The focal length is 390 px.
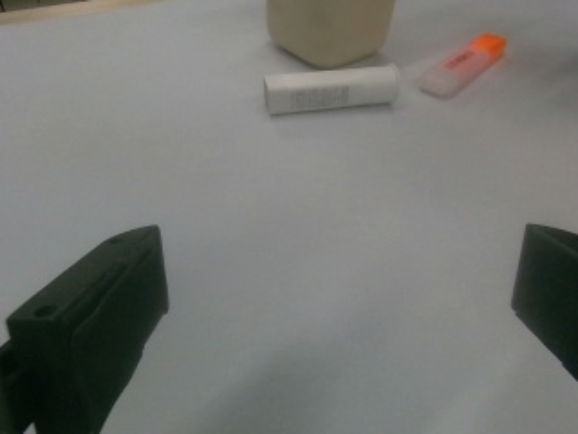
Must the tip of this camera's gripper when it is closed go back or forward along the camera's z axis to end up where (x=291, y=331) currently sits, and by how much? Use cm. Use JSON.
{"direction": "forward", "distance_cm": 4.0}

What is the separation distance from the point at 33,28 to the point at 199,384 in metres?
0.34

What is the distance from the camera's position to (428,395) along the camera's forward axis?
13.8 centimetres

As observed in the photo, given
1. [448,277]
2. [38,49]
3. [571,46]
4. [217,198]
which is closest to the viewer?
[448,277]

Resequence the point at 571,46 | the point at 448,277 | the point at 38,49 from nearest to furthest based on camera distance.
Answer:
the point at 448,277 < the point at 38,49 < the point at 571,46

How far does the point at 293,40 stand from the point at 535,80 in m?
0.20

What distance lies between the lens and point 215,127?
245 mm

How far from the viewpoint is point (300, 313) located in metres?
0.16

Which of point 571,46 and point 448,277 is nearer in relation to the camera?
point 448,277

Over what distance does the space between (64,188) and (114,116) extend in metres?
0.07

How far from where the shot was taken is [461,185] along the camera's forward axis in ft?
0.71

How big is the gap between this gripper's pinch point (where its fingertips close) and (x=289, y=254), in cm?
6.8

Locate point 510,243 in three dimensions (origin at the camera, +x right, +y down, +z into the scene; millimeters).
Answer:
(108, 13, 188)

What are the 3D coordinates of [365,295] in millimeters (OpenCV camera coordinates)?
(33, 33, 165)

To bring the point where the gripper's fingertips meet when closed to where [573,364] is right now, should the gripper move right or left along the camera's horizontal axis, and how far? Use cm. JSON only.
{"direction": "right", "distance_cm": 4.2}

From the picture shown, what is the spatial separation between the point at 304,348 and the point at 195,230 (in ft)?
0.25

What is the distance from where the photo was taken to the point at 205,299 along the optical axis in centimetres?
16.2

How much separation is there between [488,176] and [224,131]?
15.9 cm

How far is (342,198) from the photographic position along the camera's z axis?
0.20m

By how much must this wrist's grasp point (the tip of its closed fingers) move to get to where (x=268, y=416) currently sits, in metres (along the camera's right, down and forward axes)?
(-0.020, 0.060, 0.018)

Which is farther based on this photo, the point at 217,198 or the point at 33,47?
the point at 33,47

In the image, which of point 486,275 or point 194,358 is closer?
point 194,358

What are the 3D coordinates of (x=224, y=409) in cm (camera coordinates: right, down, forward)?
(-2.2, 6.5, 13.3)

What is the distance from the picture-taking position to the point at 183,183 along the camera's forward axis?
20.8 cm

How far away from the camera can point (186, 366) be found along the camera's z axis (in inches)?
5.62

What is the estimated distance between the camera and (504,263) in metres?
0.18

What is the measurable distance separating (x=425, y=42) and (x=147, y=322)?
1.158ft
